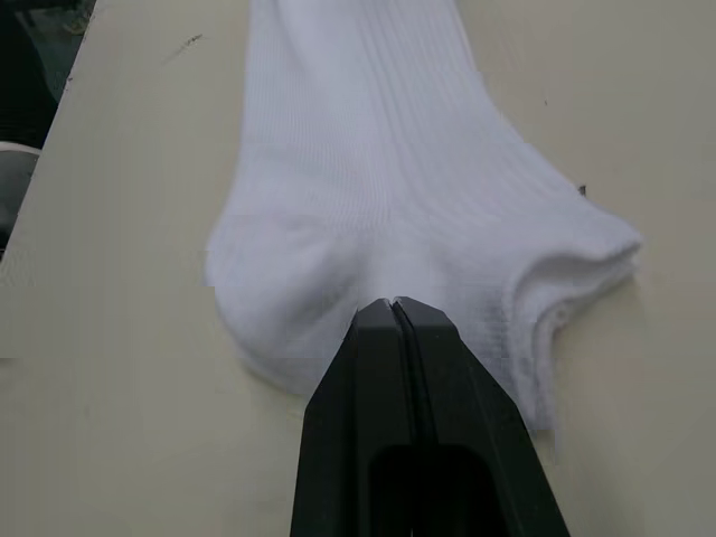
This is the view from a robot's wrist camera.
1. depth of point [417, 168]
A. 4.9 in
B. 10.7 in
A. 4.9 in
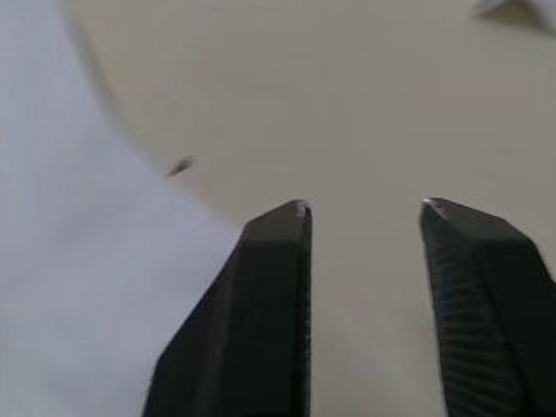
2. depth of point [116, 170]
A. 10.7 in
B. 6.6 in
B. 6.6 in
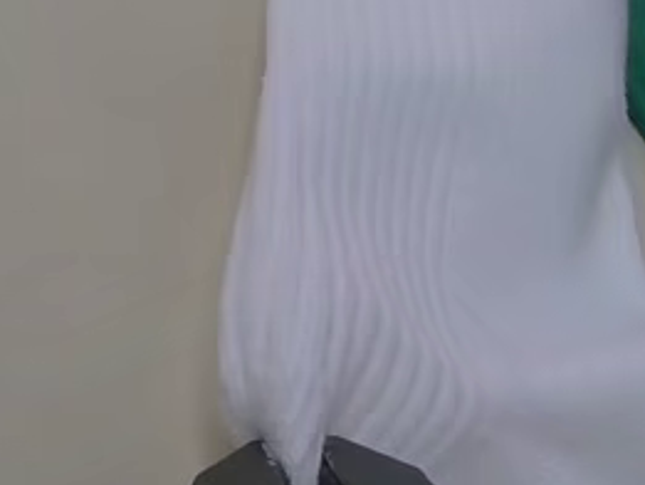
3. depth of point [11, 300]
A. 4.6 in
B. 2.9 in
A. 4.6 in
